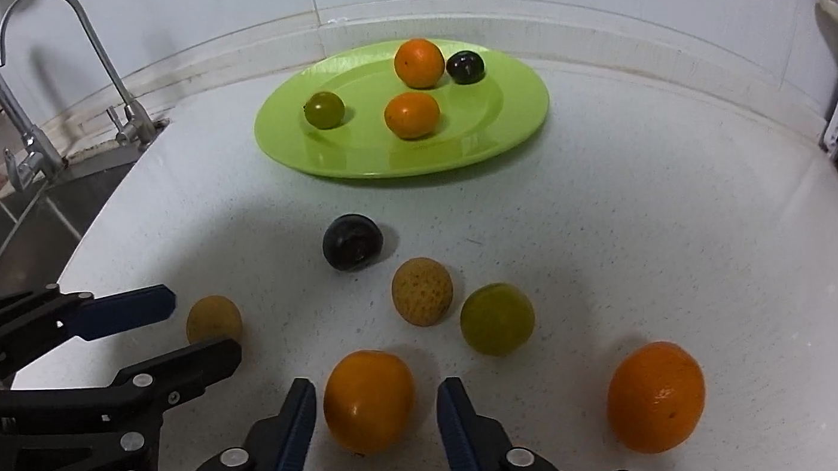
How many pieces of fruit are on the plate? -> Four
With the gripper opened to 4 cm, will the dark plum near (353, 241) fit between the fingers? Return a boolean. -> True
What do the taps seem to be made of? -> Shiny metal
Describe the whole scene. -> Small round fruits in orange, green, tan and dark colours are spread over a pale speckled counter, and some more sit on a green plate near the wall. Black gripper parts reach in from the lower edge of the view. A metal sink with taps is on the left.
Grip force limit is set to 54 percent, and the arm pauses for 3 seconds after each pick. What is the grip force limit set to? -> The grip force limit is set to 54 percent.
